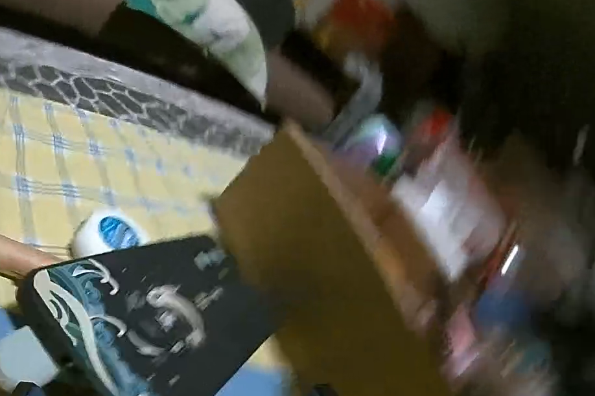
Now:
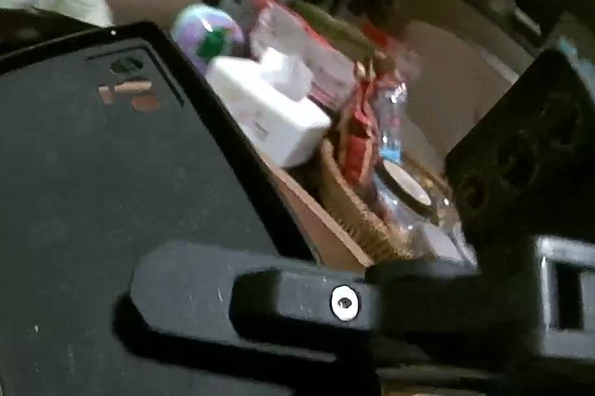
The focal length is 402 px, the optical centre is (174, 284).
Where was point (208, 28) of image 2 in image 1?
[383, 147]
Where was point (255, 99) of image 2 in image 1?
[426, 230]
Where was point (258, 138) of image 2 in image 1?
hidden
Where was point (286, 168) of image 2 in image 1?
hidden
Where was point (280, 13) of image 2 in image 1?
[452, 157]
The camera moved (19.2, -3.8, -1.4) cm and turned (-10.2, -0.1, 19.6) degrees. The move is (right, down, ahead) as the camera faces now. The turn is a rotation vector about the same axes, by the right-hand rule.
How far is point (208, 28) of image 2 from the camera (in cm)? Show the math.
In image 1: (383, 147)
Lens distortion: too large to triangulate
Depth by eye ~ 53.4 cm
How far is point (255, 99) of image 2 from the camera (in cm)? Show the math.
In image 1: (426, 230)
Lens distortion: too large to triangulate
Depth by eye ~ 45.9 cm
